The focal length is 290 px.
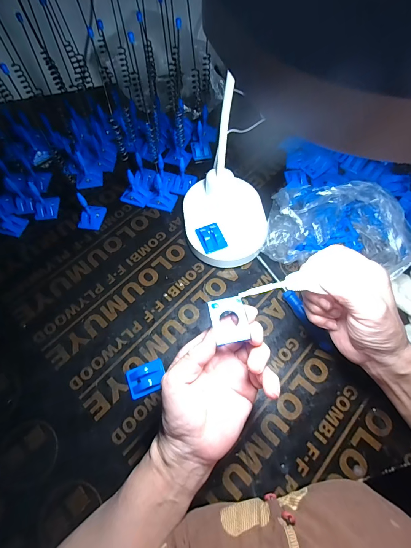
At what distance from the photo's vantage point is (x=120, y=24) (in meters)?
0.45

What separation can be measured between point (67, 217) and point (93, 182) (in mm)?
77

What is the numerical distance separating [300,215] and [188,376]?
29.2 centimetres

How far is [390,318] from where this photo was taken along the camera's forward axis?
9.68 inches

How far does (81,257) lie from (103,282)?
5.9cm

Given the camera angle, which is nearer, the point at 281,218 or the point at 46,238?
the point at 281,218

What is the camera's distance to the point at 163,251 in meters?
0.44

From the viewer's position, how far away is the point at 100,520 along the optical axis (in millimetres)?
250

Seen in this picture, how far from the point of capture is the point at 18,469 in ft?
1.03

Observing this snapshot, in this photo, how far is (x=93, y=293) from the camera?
0.41m

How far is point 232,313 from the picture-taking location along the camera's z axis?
0.878 feet

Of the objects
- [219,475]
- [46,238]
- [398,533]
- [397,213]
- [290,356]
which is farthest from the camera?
[46,238]

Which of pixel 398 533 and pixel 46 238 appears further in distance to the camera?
pixel 46 238

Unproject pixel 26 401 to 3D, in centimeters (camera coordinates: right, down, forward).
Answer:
(-21.2, 15.1, 34.3)

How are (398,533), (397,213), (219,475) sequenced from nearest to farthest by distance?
(398,533) < (219,475) < (397,213)

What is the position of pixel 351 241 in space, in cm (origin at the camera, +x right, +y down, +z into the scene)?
(21.3, -4.7, 42.3)

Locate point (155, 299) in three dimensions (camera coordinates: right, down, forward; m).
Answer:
(-0.069, 0.036, 0.402)

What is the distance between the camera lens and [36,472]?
1.024 feet

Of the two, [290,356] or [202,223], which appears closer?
[290,356]

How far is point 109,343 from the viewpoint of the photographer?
37.5 cm

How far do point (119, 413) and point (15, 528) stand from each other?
13.7 centimetres

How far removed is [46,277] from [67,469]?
0.809ft

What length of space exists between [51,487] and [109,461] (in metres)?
0.06
